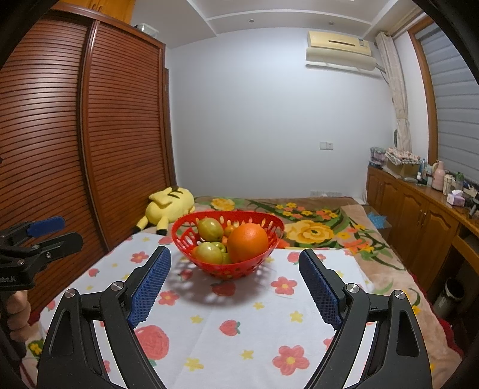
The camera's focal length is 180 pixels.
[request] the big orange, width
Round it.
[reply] Edge to edge, the big orange spans 3 in.
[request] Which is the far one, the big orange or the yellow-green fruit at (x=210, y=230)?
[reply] Checking the big orange against the yellow-green fruit at (x=210, y=230), the farther from the camera turns out to be the yellow-green fruit.
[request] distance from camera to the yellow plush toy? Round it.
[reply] The camera sees the yellow plush toy at a depth of 46 in.
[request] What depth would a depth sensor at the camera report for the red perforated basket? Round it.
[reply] Relative to the camera, the red perforated basket sits at a depth of 17 in.
